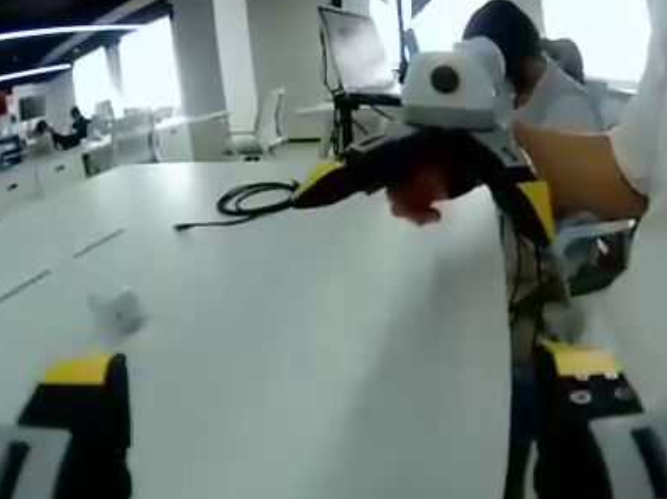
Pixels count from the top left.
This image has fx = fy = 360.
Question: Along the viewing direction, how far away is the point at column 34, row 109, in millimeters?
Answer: It's roughly 3412 mm from the lens.

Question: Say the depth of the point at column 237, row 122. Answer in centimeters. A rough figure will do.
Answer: Roughly 416 cm.

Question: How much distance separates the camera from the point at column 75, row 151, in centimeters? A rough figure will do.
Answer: It's roughly 220 cm from the lens.

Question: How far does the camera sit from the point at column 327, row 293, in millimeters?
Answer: It's 345 mm away.

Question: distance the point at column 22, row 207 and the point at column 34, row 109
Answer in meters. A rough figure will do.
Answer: It comes to 4.53 m.

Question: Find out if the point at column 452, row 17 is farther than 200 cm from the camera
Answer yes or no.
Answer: yes

